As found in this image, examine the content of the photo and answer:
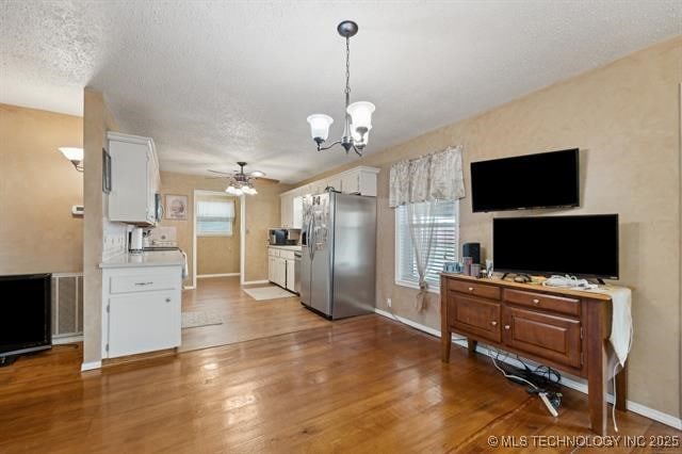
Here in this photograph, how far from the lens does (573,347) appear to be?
1966 mm

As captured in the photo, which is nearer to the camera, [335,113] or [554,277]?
[554,277]

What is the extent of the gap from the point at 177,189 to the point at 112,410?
5.31 metres

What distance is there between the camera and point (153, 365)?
2740 millimetres

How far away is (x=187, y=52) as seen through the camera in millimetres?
2109

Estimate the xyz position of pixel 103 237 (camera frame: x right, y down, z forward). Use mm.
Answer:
(-2324, 99, 2754)

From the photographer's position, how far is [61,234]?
3299 millimetres

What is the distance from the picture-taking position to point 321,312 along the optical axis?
14.4 ft

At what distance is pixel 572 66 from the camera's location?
2.27m

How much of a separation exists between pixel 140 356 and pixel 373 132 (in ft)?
12.2

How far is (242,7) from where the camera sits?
168 cm

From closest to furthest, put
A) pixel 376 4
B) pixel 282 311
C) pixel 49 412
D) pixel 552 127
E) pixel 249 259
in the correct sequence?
pixel 376 4 → pixel 49 412 → pixel 552 127 → pixel 282 311 → pixel 249 259

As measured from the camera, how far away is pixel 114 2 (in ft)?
5.41

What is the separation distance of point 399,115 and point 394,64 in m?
1.00

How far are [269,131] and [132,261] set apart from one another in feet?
7.23

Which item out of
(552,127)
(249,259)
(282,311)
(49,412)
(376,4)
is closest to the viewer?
(376,4)

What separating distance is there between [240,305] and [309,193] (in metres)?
2.59

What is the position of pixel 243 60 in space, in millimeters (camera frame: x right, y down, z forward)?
(-764, -1307, 2201)

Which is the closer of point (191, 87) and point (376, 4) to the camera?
point (376, 4)

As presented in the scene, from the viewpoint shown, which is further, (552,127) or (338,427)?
(552,127)

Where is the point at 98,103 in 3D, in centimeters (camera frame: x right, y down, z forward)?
(-232, -118, 269)

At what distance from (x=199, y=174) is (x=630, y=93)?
699 cm

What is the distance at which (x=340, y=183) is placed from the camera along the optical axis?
491 centimetres
